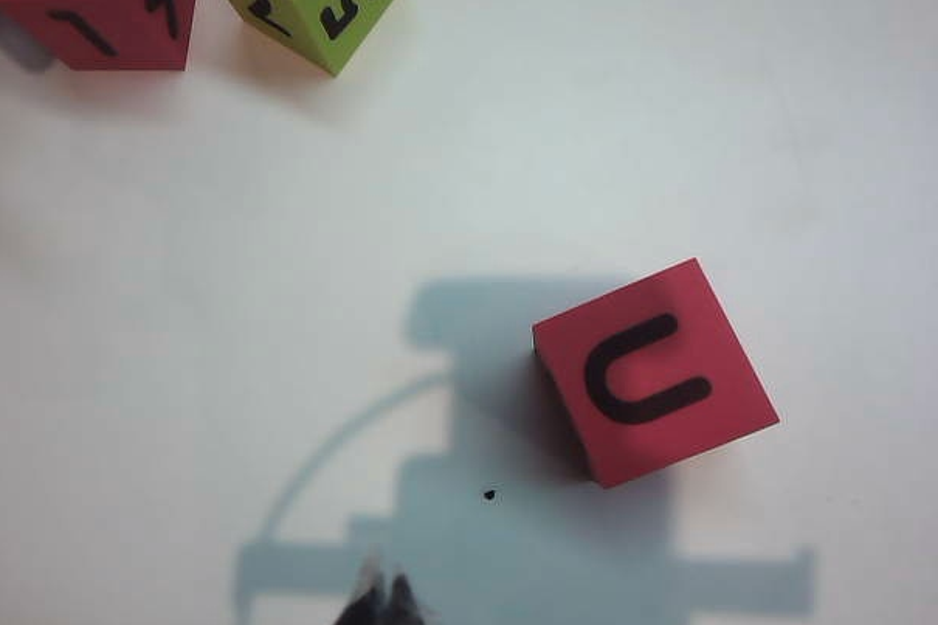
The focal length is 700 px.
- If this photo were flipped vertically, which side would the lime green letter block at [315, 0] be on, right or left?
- Left.
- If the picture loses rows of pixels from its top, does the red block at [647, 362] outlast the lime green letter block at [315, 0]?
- Yes.
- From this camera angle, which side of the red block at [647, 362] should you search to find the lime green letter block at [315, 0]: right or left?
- Left.
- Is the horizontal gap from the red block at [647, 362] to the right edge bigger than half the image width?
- No.
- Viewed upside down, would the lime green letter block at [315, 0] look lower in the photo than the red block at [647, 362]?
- Yes.
